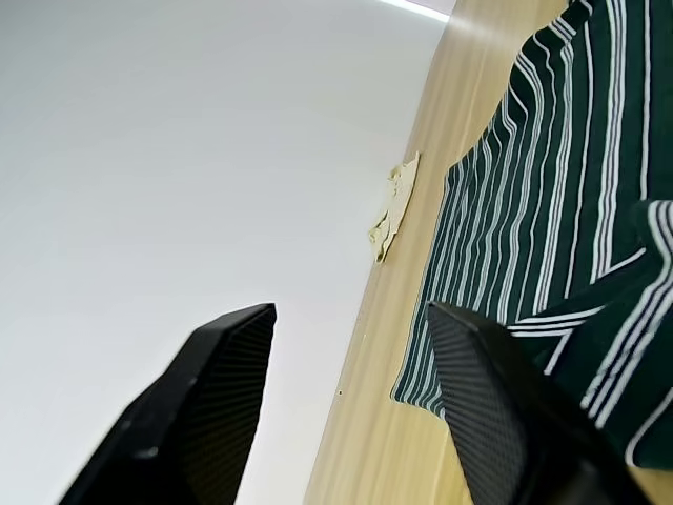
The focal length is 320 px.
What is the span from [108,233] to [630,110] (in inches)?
31.53

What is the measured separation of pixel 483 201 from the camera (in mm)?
308

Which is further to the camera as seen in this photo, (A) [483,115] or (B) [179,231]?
(B) [179,231]

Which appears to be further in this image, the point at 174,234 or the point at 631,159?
the point at 174,234

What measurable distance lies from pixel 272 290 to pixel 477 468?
25.77 inches

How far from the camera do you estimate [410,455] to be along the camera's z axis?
29.4 cm

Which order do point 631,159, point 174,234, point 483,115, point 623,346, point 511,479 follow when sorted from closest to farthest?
point 511,479, point 623,346, point 631,159, point 483,115, point 174,234

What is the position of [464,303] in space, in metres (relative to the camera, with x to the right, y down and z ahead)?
(0.106, 0.025, 0.277)

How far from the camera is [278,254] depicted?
2.337 feet

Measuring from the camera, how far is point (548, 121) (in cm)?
22.9

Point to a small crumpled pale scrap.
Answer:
(391,205)

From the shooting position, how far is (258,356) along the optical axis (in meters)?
0.085

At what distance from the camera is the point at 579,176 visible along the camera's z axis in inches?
7.25

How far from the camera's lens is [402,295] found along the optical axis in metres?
0.474

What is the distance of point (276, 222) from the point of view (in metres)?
0.722

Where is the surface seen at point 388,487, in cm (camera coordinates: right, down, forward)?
(4.5, 20.9, 31.3)

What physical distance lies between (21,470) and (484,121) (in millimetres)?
923

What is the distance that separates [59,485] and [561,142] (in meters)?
0.873
